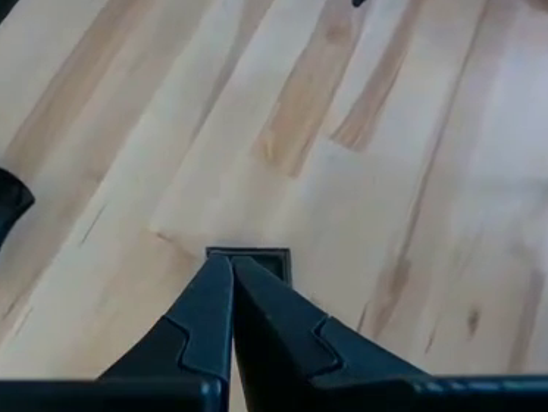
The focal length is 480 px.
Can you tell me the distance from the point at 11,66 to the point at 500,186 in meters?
0.422

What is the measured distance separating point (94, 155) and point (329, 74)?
0.216m

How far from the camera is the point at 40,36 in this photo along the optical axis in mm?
365

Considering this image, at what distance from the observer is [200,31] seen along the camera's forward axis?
41.0 centimetres

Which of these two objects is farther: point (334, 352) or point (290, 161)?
point (290, 161)

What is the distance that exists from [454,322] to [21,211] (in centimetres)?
33.1

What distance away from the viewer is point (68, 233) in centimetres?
32.8

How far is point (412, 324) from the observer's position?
1.262ft

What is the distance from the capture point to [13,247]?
314mm

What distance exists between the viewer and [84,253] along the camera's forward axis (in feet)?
1.073

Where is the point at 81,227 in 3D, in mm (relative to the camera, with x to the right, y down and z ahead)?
(-140, 16, 332)

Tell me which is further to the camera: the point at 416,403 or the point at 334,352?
the point at 334,352

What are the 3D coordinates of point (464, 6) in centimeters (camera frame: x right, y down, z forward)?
(18.5, -19.6, 50.2)

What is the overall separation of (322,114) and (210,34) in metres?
0.119

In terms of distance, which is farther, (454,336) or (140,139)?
(454,336)

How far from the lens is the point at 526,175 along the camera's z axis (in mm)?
459

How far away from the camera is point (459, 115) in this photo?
0.459 meters
